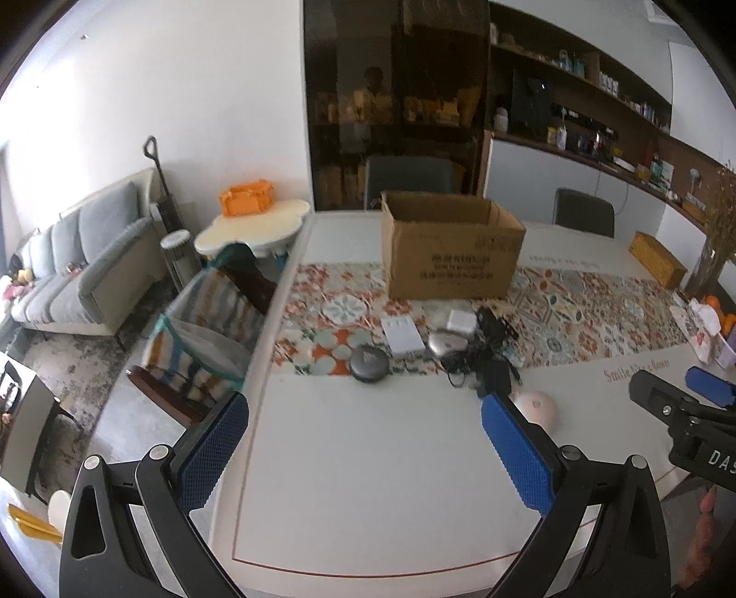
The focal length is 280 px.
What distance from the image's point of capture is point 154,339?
332mm

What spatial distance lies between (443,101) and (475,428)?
4.929 ft

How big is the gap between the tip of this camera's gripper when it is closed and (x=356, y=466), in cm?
21.1

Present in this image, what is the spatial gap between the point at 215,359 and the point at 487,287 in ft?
1.572

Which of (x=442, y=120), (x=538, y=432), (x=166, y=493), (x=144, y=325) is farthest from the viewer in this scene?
(x=144, y=325)

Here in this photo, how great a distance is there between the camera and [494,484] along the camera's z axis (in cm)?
25.9

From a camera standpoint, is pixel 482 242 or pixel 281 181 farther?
pixel 281 181

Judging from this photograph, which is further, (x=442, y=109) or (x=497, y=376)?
(x=442, y=109)

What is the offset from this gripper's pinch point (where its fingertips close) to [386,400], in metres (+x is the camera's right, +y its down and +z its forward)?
(0.028, 0.079, 0.223)

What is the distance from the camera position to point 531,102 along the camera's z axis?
1072mm

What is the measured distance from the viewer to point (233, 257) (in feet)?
1.707

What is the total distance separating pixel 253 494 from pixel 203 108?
6.342 ft

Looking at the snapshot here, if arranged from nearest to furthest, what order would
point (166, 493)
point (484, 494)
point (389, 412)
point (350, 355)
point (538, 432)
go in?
point (166, 493)
point (538, 432)
point (484, 494)
point (389, 412)
point (350, 355)

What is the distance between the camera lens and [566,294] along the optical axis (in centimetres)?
51.9

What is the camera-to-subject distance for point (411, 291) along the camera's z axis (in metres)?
0.485

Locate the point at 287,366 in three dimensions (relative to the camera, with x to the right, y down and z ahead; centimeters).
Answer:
(-11.2, 7.7, 39.4)

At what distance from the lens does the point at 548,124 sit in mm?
1140

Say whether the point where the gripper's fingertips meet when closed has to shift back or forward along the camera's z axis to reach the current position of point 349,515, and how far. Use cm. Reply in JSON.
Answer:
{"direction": "forward", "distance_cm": 11.4}

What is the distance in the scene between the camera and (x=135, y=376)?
28.3 cm

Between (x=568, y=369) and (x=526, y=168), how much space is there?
1.121 m

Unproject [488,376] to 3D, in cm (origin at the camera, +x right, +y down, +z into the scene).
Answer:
(16.2, 8.4, 34.0)

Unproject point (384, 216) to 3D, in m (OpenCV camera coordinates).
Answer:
(0.034, -0.168, 0.474)

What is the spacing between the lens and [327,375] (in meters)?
0.384

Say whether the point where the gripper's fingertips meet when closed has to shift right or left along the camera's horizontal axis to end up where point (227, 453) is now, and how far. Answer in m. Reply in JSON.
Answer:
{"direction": "left", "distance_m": 0.050}

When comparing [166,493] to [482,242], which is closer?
[166,493]

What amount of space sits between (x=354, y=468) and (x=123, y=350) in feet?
6.034

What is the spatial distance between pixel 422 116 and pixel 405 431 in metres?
1.371
